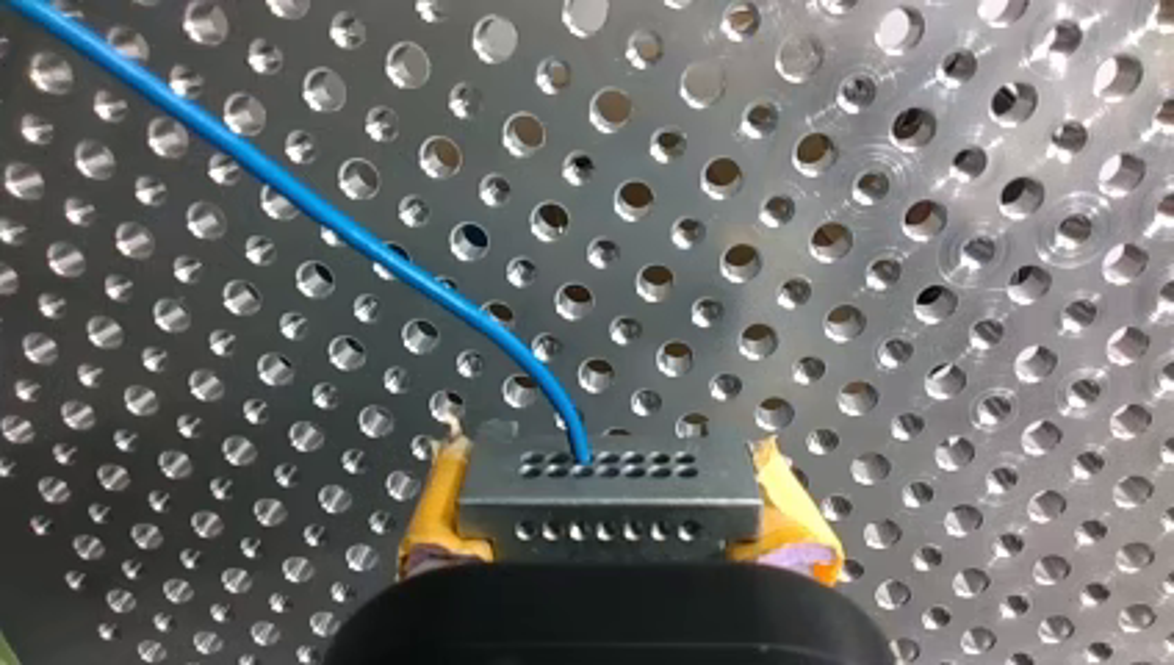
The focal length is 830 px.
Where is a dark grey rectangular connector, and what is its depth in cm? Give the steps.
Pixel: (663, 502)
Edge pixels: (464, 490), (759, 508)
Size in pixels = sqrt((759 - 464)^2 + (508 - 490)^2) = 296 px
Actual size: about 4.0 cm
Depth = focal length * actual size / size in pixels = 830 * 4.0 / 296 = 11.2 cm
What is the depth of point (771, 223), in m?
0.19
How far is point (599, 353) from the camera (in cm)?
20.4
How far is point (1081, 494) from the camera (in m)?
0.21
